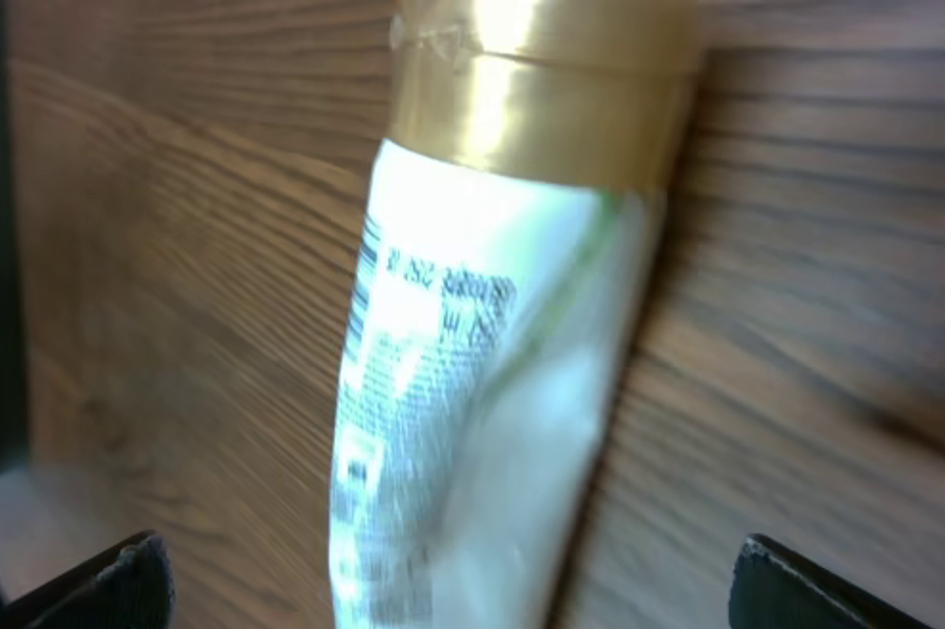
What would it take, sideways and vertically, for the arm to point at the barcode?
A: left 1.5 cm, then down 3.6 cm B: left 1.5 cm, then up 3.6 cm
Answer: B: left 1.5 cm, then up 3.6 cm
